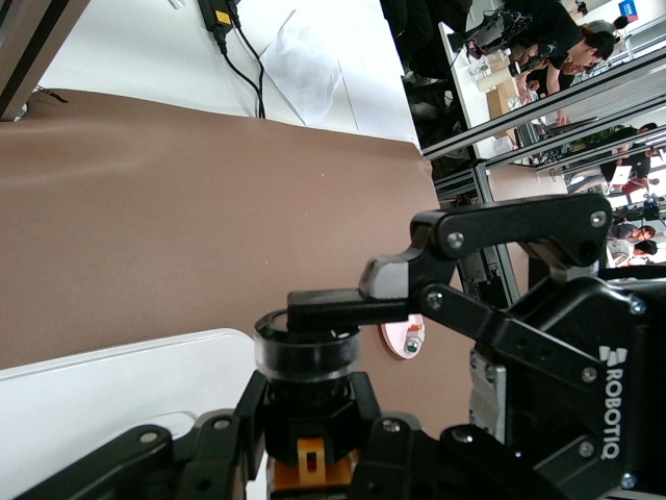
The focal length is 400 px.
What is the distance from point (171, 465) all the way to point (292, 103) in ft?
2.955

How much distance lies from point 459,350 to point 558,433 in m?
1.193

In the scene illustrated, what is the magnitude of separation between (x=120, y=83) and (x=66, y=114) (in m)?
0.111

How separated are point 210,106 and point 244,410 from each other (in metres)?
0.709

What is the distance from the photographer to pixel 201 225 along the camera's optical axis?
0.651 meters

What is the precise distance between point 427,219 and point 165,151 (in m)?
0.599

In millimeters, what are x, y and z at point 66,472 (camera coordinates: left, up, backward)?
(64, -52, -95)

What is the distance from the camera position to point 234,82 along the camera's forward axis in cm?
78.8

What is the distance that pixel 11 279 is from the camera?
44.7cm

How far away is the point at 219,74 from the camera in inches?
30.00

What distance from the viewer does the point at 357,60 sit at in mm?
1188

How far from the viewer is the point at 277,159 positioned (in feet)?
2.701

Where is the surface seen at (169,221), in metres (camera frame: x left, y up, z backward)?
(0.253, 0.050, -0.609)

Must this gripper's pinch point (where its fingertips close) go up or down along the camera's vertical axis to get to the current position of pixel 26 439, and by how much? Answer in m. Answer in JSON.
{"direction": "down", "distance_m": 0.080}

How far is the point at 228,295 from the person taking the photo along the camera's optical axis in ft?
2.164

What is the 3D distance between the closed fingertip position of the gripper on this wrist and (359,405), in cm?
3.9

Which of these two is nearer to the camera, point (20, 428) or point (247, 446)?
point (247, 446)

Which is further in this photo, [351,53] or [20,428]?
[351,53]

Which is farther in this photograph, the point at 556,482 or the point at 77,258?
the point at 77,258

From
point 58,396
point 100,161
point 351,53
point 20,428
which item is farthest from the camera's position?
point 351,53

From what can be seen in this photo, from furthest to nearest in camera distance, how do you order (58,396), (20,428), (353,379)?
1. (58,396)
2. (20,428)
3. (353,379)

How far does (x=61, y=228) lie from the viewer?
0.496 m

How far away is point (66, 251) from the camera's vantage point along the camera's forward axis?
493 mm

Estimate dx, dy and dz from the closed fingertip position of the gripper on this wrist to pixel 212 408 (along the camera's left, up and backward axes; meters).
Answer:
(0.125, -0.107, -0.276)

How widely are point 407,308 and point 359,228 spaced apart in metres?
0.871

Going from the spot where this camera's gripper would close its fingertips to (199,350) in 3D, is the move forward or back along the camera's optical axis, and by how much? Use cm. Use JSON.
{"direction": "forward", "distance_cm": 27.1}

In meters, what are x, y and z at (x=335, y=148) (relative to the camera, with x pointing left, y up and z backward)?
(0.002, 0.260, -0.990)
